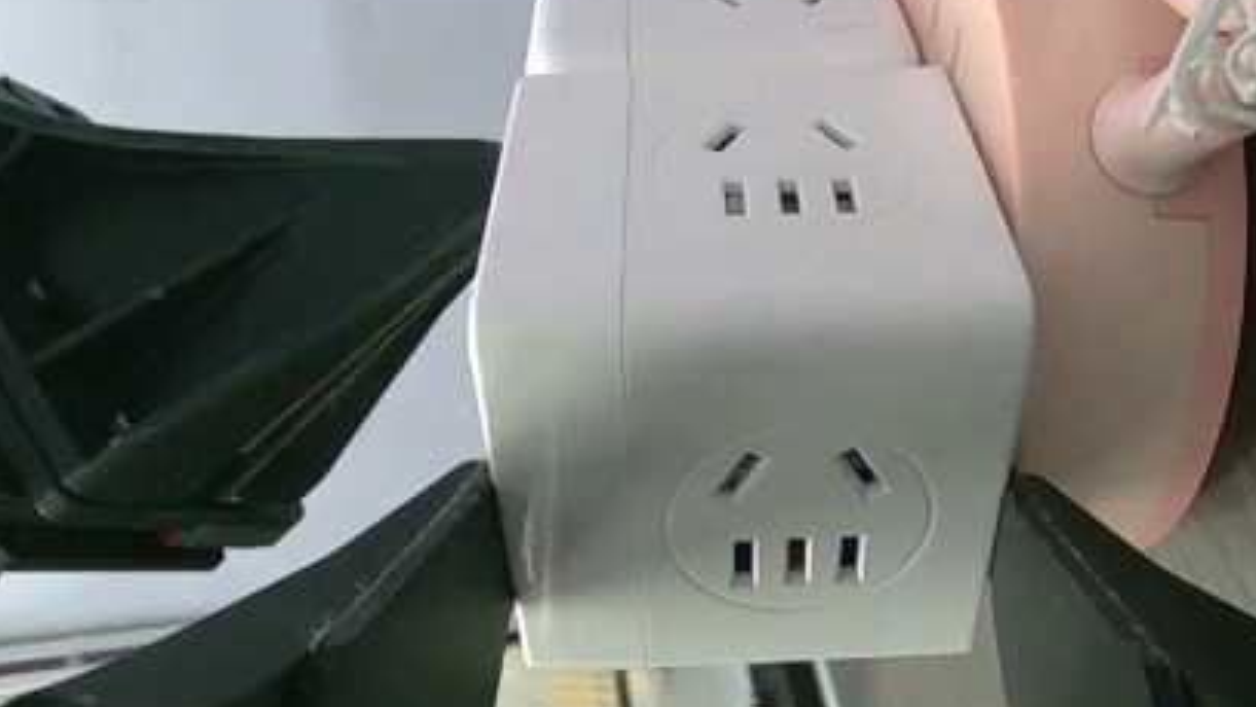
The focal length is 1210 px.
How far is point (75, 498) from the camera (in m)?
0.181
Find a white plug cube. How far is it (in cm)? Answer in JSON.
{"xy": [757, 316], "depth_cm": 12.3}
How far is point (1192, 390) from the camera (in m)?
0.144
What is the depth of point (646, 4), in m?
0.176
